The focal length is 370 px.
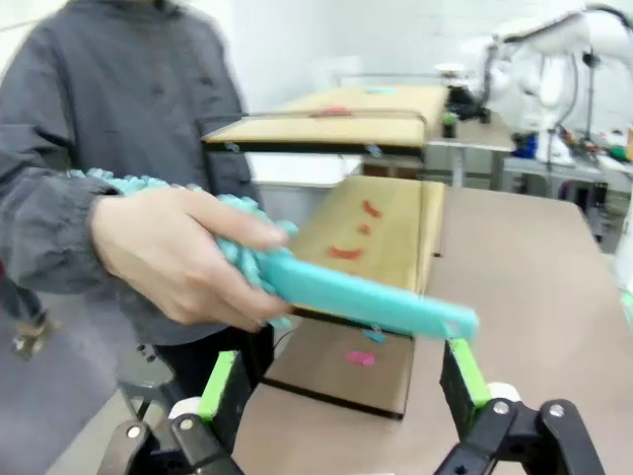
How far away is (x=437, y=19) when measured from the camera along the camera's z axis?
2.556 meters

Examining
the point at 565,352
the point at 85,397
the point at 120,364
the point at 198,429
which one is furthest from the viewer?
the point at 85,397

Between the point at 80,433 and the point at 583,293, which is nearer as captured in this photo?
the point at 583,293

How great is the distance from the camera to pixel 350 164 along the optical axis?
1260mm

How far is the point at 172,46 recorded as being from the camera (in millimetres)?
477

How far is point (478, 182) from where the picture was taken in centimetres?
279.3

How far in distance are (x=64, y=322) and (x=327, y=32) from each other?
2891 mm

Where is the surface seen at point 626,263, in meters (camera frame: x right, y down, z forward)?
(0.827, 0.065, 0.732)

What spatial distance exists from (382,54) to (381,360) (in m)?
2.956

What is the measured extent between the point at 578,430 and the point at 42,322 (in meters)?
2.491

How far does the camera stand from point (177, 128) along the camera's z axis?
19.55 inches

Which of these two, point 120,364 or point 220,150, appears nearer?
point 220,150

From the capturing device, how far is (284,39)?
2309 mm

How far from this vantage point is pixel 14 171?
0.275m

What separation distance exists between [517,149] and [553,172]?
222mm

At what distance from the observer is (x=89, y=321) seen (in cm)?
180.1

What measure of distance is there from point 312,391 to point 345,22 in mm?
3134

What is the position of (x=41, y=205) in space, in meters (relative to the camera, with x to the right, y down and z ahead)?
(-0.225, -0.027, 0.241)

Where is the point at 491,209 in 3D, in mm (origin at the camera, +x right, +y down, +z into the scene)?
(455, -74, 885)

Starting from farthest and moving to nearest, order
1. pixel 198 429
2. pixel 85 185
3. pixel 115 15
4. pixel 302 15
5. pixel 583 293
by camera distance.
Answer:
pixel 302 15 > pixel 583 293 > pixel 115 15 > pixel 85 185 > pixel 198 429

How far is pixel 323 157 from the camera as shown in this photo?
4.504 ft

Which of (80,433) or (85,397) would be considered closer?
(80,433)

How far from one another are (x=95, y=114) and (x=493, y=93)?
3.256 ft
